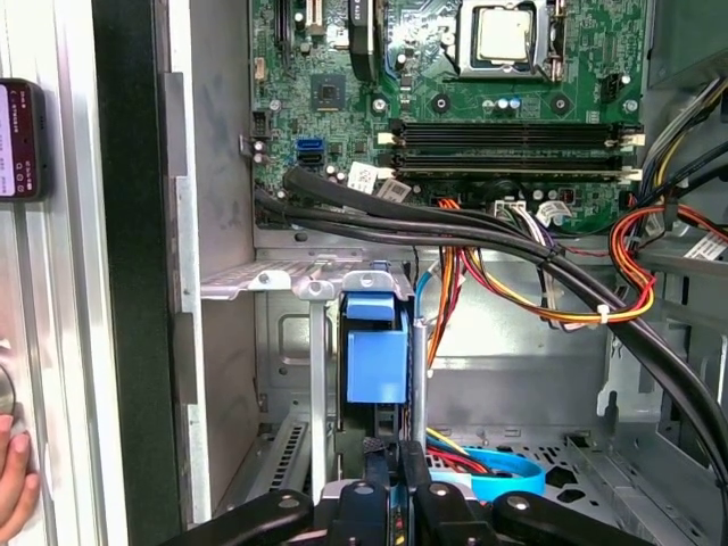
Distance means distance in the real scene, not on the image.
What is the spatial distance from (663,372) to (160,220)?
0.730 feet

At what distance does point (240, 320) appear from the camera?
0.921 feet

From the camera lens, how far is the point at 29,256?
0.318 m

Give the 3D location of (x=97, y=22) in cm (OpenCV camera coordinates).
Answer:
(-7.9, -7.6, 13.2)

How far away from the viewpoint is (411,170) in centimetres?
26.8

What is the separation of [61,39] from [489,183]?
0.298 meters

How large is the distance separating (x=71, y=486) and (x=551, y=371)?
0.368 m

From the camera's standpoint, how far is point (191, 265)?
14.8cm

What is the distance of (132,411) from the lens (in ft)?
0.482

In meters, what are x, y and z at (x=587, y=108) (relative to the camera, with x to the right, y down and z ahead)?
(0.140, -0.107, 0.281)

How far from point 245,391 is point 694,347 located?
0.296m

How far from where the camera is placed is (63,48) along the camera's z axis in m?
0.299

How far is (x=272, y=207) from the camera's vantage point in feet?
0.851

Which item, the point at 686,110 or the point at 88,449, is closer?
the point at 686,110

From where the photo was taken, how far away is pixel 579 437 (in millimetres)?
323

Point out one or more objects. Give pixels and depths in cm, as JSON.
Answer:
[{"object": "disk", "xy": [375, 358], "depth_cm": 16.0}, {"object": "drive cage", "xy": [286, 279], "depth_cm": 15.7}, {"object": "green motherboard", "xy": [455, 68], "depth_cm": 27.9}]

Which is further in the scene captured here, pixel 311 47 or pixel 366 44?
pixel 311 47

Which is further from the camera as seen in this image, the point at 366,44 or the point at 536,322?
the point at 536,322
